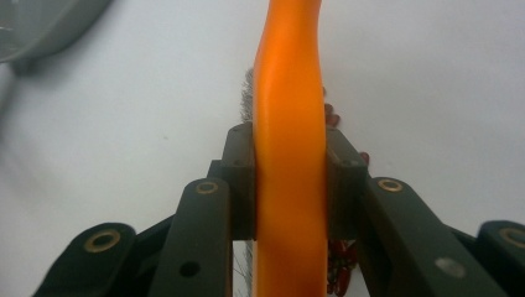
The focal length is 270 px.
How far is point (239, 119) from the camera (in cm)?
17.6
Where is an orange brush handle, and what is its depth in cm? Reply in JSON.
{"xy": [289, 111], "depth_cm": 7.1}
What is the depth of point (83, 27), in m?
0.236
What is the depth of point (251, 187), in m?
0.068
